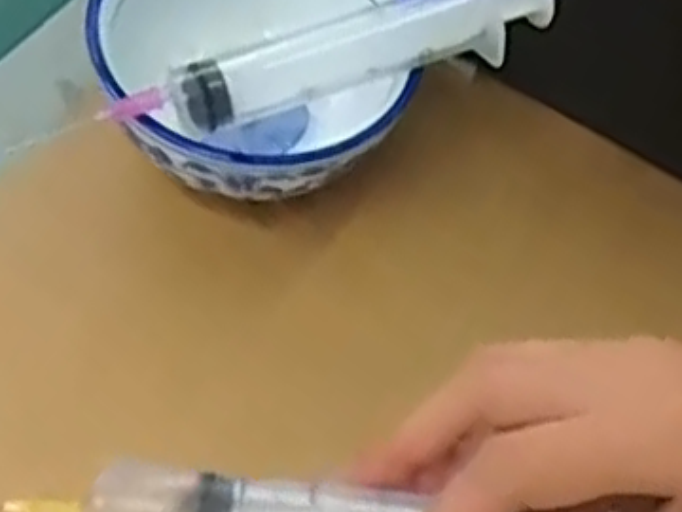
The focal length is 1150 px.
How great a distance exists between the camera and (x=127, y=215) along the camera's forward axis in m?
0.357

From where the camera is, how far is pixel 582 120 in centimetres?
40.8

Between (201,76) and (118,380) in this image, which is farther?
(118,380)

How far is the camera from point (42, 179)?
346 millimetres

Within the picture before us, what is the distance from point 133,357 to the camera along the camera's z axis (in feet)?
1.165

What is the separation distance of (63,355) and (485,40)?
0.157 m

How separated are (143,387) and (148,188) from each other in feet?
0.203

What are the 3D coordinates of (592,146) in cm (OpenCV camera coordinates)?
(8.8, -3.8, 40.9)

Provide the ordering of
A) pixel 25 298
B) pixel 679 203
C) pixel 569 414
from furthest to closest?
pixel 679 203, pixel 25 298, pixel 569 414

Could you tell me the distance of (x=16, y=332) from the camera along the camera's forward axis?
1.112ft

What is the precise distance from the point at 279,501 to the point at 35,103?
17.1 centimetres

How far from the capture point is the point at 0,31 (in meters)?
0.393

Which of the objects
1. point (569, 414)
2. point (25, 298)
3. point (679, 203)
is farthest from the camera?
point (679, 203)

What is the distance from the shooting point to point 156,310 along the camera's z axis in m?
0.360

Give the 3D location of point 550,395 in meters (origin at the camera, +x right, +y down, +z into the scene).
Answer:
(0.052, 0.035, 0.294)

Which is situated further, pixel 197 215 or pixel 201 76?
pixel 197 215

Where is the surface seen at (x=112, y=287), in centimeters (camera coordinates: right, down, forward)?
(-7.1, 1.0, 35.4)

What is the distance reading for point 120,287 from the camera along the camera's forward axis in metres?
0.355

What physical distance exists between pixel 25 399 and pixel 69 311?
2.9 cm

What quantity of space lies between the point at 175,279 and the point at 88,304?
29 millimetres

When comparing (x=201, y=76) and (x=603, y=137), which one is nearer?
(x=201, y=76)

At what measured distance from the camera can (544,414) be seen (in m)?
0.291

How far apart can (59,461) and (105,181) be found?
8.6cm
